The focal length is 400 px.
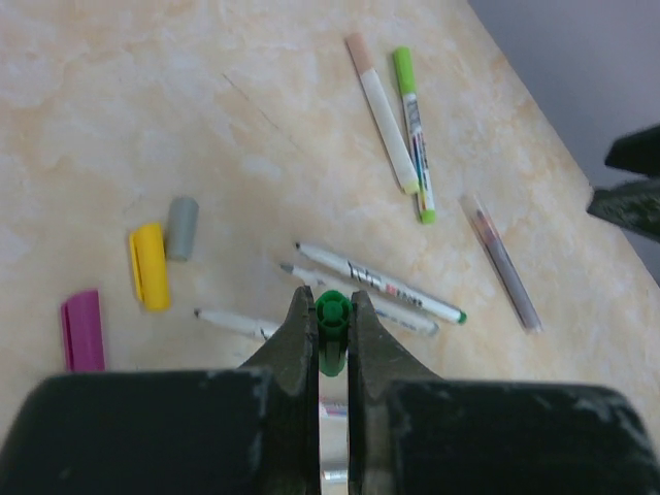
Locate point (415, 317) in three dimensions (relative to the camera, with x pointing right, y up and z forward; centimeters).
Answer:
(5.0, -4.3, 25.3)

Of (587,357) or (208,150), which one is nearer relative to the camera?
(208,150)

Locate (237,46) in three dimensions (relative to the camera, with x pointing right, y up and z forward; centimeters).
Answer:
(-6.1, 12.6, 25.0)

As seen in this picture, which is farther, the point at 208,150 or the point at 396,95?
the point at 396,95

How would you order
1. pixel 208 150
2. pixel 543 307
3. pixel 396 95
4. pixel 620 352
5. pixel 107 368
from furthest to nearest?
pixel 620 352, pixel 543 307, pixel 396 95, pixel 208 150, pixel 107 368

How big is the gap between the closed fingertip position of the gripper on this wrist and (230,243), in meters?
0.093

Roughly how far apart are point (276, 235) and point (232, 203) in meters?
0.031

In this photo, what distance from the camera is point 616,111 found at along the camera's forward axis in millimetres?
412

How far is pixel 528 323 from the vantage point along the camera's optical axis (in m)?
0.311

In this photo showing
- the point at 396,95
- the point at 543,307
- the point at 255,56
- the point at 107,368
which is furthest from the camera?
the point at 543,307

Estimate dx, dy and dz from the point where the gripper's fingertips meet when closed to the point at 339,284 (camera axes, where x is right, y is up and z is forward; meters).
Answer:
(0.002, -0.002, 0.086)

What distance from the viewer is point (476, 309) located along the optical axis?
0.969 ft

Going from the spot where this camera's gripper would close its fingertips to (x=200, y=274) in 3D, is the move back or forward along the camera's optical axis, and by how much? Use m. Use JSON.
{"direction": "forward", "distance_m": 0.058}

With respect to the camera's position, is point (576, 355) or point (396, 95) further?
point (576, 355)

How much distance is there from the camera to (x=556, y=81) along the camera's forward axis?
1.386 feet

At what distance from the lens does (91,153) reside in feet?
0.642

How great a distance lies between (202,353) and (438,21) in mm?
339

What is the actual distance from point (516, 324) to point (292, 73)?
0.813 ft

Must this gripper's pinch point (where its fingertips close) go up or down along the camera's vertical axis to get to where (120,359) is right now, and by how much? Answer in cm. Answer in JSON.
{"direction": "down", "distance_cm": 3.1}

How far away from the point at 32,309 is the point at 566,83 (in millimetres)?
493

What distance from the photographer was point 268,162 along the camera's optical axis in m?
0.241

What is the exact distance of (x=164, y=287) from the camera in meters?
0.190

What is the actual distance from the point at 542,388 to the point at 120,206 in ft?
0.677

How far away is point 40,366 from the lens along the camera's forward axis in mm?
167

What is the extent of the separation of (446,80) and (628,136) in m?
0.204

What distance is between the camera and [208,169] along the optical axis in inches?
8.76

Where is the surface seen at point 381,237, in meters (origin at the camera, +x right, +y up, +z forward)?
(0.030, 0.007, 0.268)
